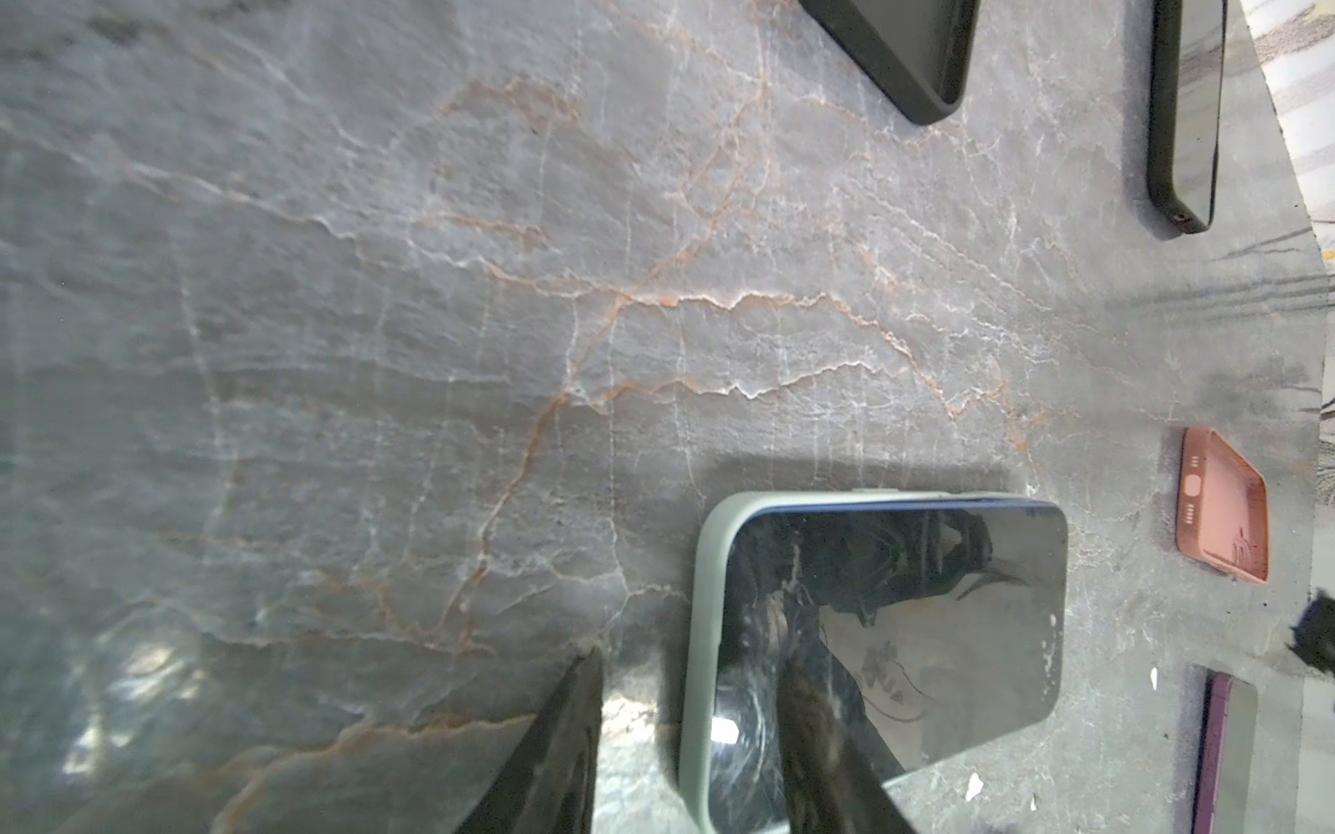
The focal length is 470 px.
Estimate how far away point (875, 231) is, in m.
0.145
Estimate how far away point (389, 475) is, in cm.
8.2
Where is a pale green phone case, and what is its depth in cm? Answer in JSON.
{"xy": [693, 651], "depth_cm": 10.7}
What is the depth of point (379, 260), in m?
0.081
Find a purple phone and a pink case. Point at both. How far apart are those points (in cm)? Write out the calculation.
Purple phone: at (1222, 752), depth ≈ 29.6 cm
Pink case: at (1225, 516), depth ≈ 32.0 cm
Offset across the image ≈ 13.9 cm
Depth offset = 32.0 − 29.6 = 2.4 cm
Distance = √(offset across the image² + depth offset²) = √(13.9² + 2.4²) = 14.1 cm
